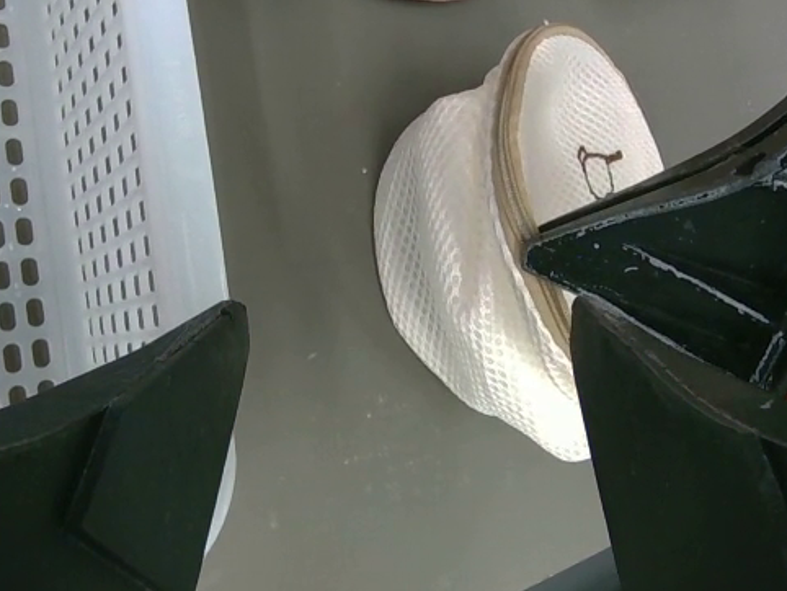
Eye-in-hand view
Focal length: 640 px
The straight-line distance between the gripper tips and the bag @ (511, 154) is 0.11 meters.
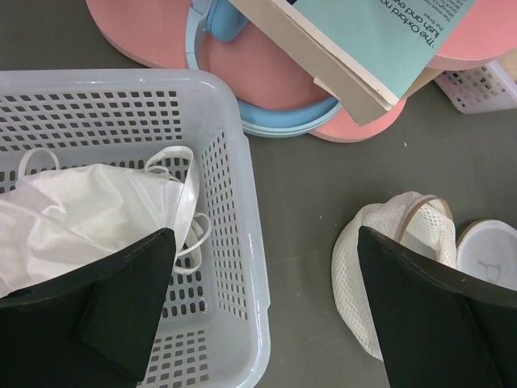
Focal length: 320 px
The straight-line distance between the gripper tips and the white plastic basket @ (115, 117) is 0.22 meters.
